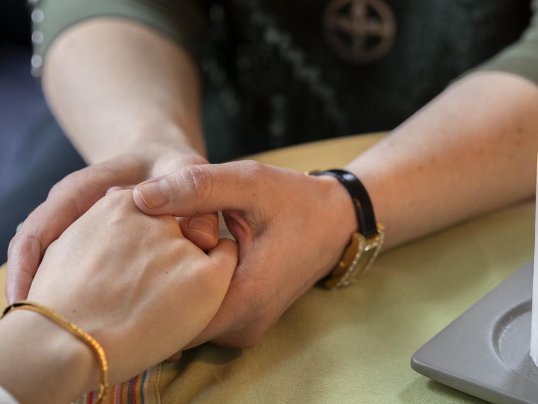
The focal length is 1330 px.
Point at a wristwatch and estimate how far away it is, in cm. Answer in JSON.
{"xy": [359, 237], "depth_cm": 83.0}
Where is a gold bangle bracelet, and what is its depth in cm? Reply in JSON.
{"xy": [79, 337], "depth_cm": 69.7}
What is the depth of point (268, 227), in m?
0.79
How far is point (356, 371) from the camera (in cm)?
74.1
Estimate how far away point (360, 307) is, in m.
0.80
